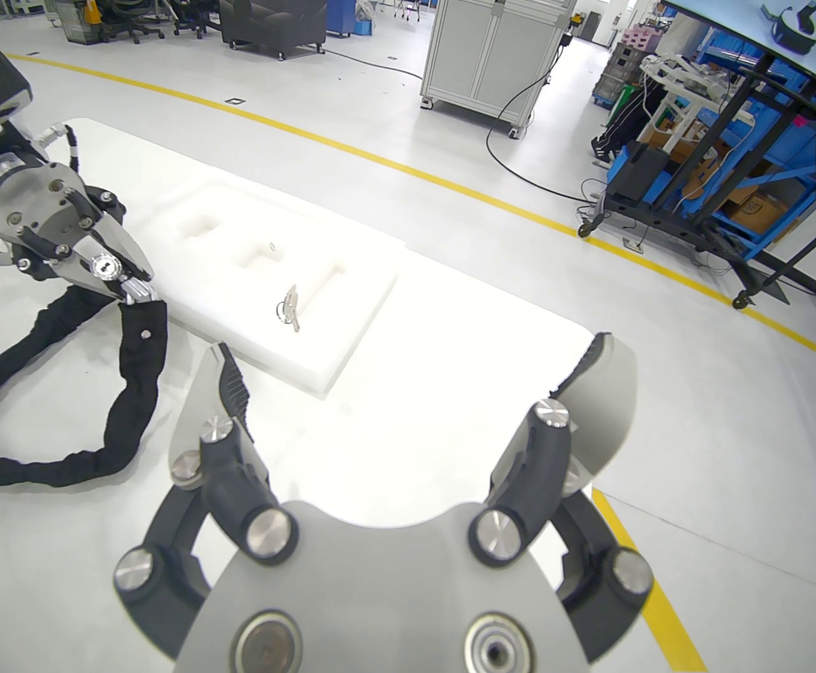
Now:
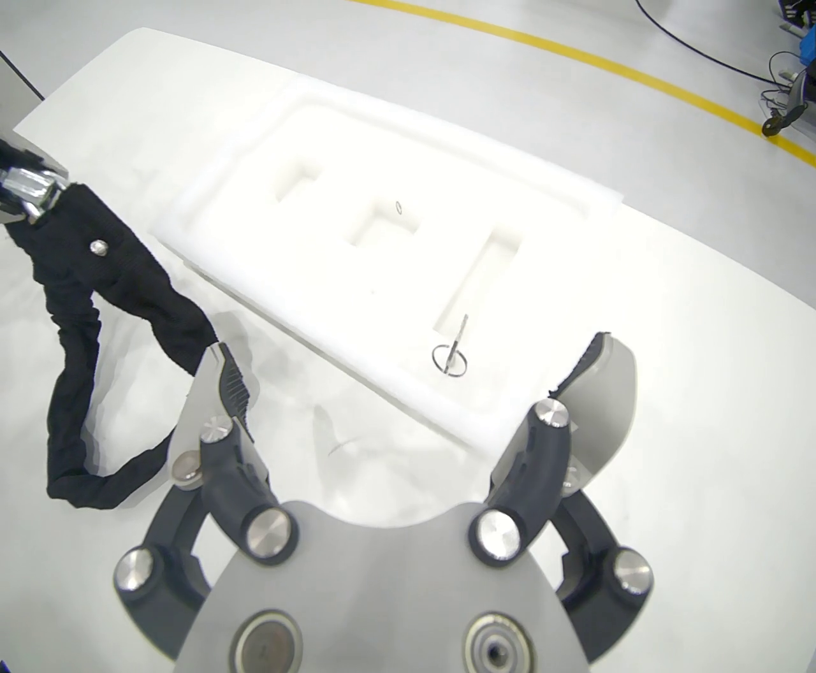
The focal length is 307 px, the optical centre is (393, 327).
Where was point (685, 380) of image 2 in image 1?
[456, 347]
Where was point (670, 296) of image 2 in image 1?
[448, 303]
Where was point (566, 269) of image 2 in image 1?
[375, 281]
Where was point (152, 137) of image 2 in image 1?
hidden
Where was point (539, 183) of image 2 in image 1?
[362, 237]
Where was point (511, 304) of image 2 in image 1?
[340, 299]
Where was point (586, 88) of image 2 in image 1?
[452, 205]
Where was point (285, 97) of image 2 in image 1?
[199, 179]
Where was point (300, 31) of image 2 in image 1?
[221, 139]
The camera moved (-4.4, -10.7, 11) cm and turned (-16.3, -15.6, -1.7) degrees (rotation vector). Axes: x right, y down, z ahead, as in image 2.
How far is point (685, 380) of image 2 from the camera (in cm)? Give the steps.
Same point in image 1: (456, 347)
Lens distortion: too large to triangulate
Estimated depth: about 20.2 cm
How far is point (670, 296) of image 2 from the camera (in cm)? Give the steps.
Same point in image 1: (448, 303)
Lens distortion: too large to triangulate
Estimated depth: about 22.1 cm
